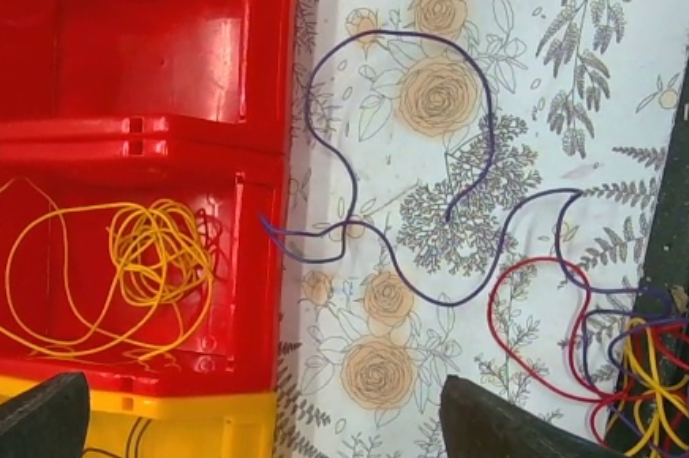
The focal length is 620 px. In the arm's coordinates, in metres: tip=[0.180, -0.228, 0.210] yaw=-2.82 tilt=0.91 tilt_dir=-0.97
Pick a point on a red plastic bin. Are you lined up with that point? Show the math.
Red plastic bin: at (161, 37)
Where the gripper would land if lowered vertically: (389, 342)
Offset right in the image ≈ -0.136 m
Offset up in the image ≈ 0.178 m
Image right, in the arm's axes = (cos(yaw), sin(yaw)) = (cos(-2.82), sin(-2.82)) = (-0.949, -0.316)
Image up, in the arm's axes = (-sin(yaw), cos(yaw)) = (0.316, -0.949)
Move = offset right × image right + offset up × image up = -0.136 × (-0.949, -0.316) + 0.178 × (0.316, -0.949) = (0.185, -0.126) m
Target = tip + move = (0.180, -0.228) + (0.185, -0.126) = (0.365, -0.354) m
Length of the move = √(0.185² + (-0.126)²) = 0.224 m
Lined up (within 0.02 m)? 0.224 ≥ 0.02, so no
